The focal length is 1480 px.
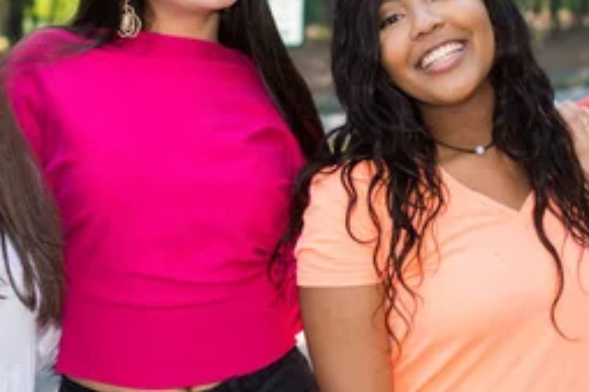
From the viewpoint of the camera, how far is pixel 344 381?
99.7 inches

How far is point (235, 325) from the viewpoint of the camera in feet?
9.45

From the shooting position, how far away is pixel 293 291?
300cm

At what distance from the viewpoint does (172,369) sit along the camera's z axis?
2.80 meters

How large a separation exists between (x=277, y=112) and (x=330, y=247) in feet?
2.21

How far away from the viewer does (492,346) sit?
2.54 meters

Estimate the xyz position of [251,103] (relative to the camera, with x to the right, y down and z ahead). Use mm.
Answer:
(-90, -195, 3109)

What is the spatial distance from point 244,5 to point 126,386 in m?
0.91

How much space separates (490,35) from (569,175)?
0.29m

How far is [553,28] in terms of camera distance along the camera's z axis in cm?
4717

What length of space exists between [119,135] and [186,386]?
512 mm

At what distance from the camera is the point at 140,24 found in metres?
3.18

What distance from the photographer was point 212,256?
2866 mm

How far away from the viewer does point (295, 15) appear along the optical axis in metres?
19.4

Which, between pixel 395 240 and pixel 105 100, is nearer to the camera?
pixel 395 240

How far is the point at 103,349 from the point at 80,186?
32 centimetres

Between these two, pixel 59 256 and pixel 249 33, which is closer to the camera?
pixel 59 256

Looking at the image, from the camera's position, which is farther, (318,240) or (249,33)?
(249,33)

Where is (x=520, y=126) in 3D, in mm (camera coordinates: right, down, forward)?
(421, -130, 2788)

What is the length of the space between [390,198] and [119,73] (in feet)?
2.56

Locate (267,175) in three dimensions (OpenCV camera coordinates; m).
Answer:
(-0.05, -0.04, 2.97)
